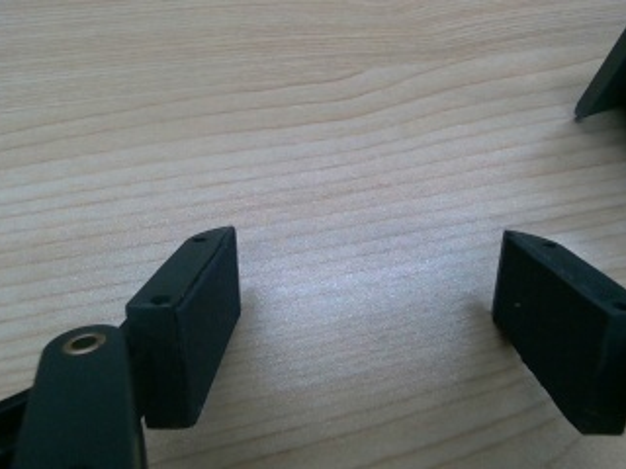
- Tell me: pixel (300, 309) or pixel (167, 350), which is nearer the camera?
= pixel (167, 350)
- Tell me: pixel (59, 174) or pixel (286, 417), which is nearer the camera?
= pixel (286, 417)
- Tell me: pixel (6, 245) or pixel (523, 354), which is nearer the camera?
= pixel (523, 354)
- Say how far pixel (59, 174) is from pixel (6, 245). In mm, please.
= 25
